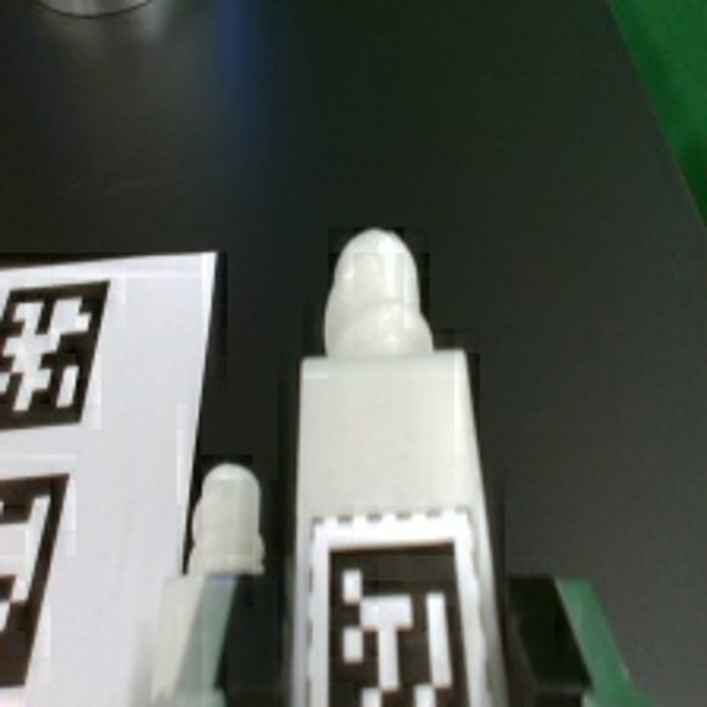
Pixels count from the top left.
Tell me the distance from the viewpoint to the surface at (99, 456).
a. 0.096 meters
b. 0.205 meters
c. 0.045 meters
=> b
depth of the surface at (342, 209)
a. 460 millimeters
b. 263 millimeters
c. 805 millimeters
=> b
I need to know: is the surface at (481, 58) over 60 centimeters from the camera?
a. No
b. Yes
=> a
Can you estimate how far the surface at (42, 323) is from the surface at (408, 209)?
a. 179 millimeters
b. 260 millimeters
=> a
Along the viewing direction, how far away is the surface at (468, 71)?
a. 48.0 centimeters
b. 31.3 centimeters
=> b
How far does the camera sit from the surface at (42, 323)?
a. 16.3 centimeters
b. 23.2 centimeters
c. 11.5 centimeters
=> b
